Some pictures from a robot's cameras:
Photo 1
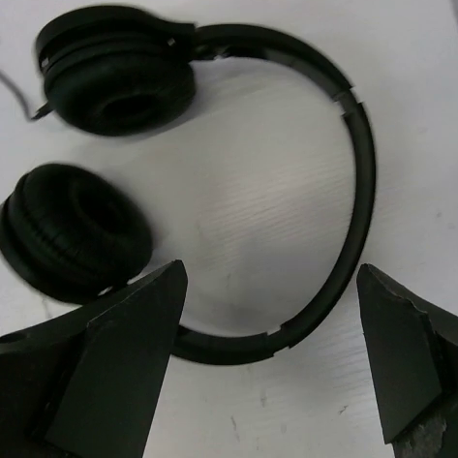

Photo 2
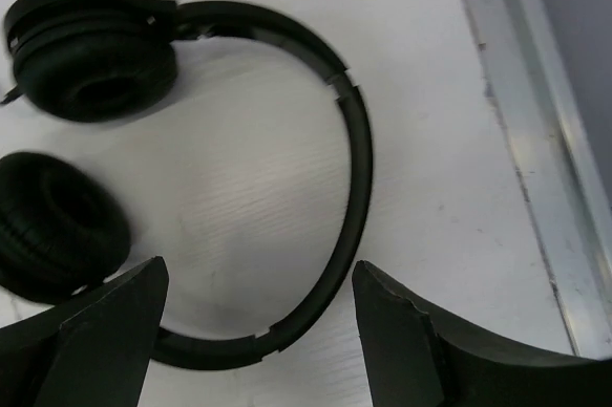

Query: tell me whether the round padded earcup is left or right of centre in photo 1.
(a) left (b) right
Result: a
